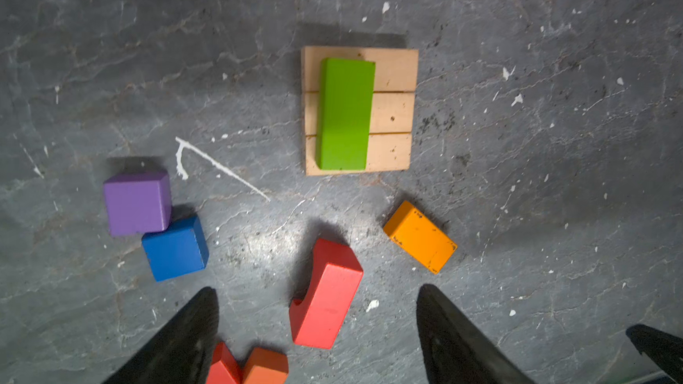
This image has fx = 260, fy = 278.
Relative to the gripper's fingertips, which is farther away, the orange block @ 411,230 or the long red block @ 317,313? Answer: The orange block
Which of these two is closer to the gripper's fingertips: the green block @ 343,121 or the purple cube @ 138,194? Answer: The green block
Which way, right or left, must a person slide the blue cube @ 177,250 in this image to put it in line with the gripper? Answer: Right
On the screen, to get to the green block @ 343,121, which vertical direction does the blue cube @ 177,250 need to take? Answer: Up
